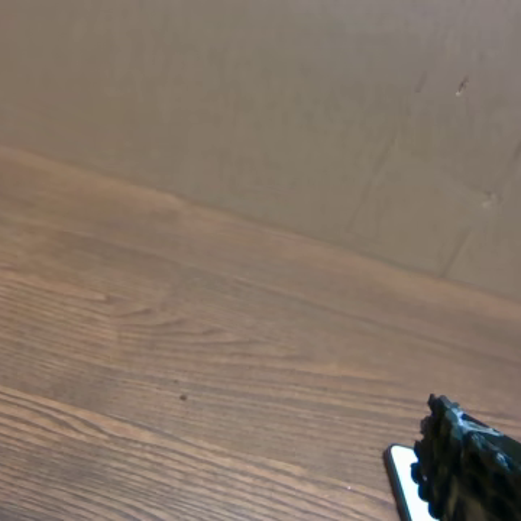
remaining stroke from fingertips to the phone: 16.5 centimetres.
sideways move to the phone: Right: 13.9 centimetres.
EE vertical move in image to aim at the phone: Down.
